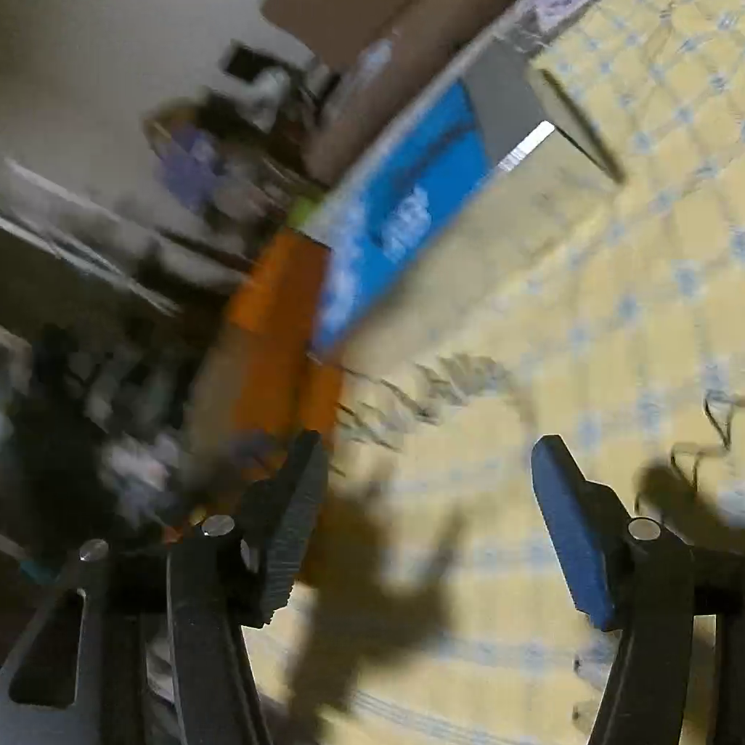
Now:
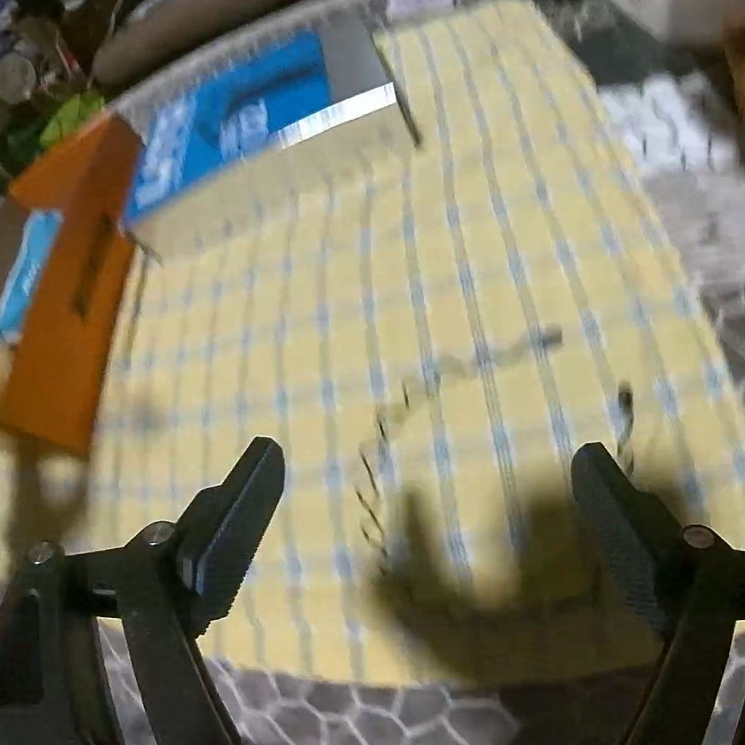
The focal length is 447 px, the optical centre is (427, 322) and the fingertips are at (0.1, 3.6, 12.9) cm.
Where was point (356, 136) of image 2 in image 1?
[538, 191]
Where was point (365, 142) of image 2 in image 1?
[552, 196]
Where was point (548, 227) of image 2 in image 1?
out of view
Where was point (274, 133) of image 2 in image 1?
[438, 220]
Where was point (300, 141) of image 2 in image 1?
[469, 218]
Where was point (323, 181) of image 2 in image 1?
[525, 260]
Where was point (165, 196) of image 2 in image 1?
[352, 314]
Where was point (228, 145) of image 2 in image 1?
[394, 246]
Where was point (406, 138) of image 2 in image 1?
[596, 174]
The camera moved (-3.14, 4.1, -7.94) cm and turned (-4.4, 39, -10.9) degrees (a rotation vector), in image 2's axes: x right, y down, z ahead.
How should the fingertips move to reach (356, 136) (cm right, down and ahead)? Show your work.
In image 1: (538, 191)
Lens distortion: too large to triangulate
Depth ≈ 27.6 cm
Right of the camera ≈ -4.7 cm
Down from the camera ≈ -12.3 cm
Offset = (right, down, depth) - fingertips = (-4.7, -12.3, 27.6) - (0.1, 3.6, 12.9) = (-4.8, -15.9, 14.7) cm
Between the fingers? no
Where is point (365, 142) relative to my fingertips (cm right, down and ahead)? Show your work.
In image 1: (552, 196)
Lens distortion: too large to triangulate
Depth ≈ 28.3 cm
Right of the camera ≈ -4.2 cm
Down from the camera ≈ -12.1 cm
Offset = (right, down, depth) - fingertips = (-4.2, -12.1, 28.3) - (0.1, 3.6, 12.9) = (-4.3, -15.7, 15.4) cm
Between the fingers? no
